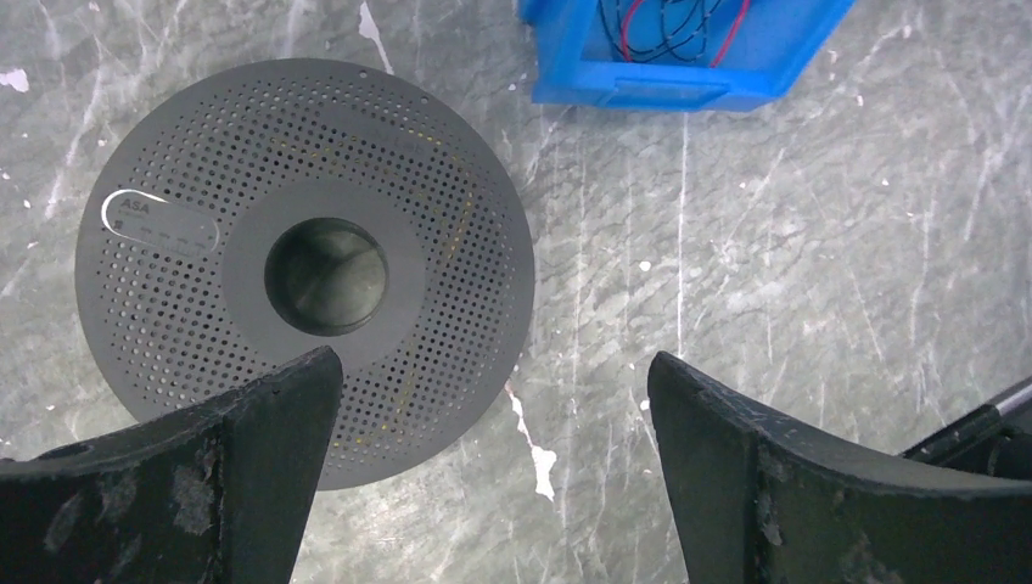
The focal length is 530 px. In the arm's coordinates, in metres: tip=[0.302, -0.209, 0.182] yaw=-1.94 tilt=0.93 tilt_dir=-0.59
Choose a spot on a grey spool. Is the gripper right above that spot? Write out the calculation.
Grey spool: pixel (302, 167)
Where the gripper would land: (440, 332)
Error right in the picture ≈ -0.064 m
Error up in the picture ≈ 0.076 m
Picture right, in the arm's axes = (cos(yaw), sin(yaw)) = (cos(-1.94), sin(-1.94)) = (-0.361, -0.933)
Picture up, in the arm's axes = (-sin(yaw), cos(yaw)) = (0.933, -0.361)
Move = error right · picture right + error up · picture up = -0.064 · (-0.361, -0.933) + 0.076 · (0.933, -0.361) = (0.094, 0.032) m
Target = tip + move = (0.302, -0.209) + (0.094, 0.032) = (0.396, -0.177) m
Distance to move = √(0.094² + 0.032²) = 0.099 m
Lined up (within 0.02 m)? 0.099 ≥ 0.02, so no
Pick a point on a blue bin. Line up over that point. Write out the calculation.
Blue bin: pixel (585, 76)
Where the gripper would land: (440, 332)
Error right in the picture ≈ 0.078 m
Error up in the picture ≈ 0.137 m
Picture right, in the arm's axes = (cos(yaw), sin(yaw)) = (cos(-1.94), sin(-1.94)) = (-0.361, -0.933)
Picture up, in the arm's axes = (-sin(yaw), cos(yaw)) = (0.933, -0.361)
Move = error right · picture right + error up · picture up = 0.078 · (-0.361, -0.933) + 0.137 · (0.933, -0.361) = (0.100, -0.122) m
Target = tip + move = (0.302, -0.209) + (0.100, -0.122) = (0.402, -0.331) m
Distance to move = √(0.100² + (-0.122)²) = 0.158 m
Lined up already (within 0.02 m)? 0.158 ≥ 0.02, so no
